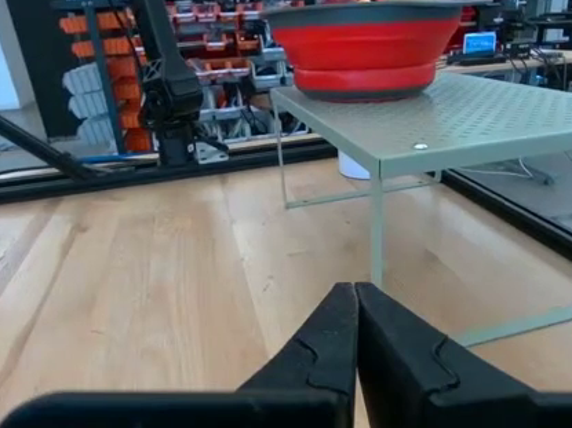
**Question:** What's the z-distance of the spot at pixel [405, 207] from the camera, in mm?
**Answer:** Roughly 562 mm.

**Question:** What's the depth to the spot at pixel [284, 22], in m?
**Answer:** Roughly 0.387 m.

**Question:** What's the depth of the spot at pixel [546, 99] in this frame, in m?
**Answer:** Roughly 0.366 m.

